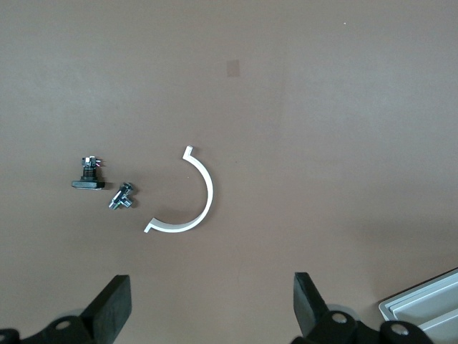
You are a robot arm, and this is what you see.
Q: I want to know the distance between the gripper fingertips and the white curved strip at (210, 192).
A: ~38 cm
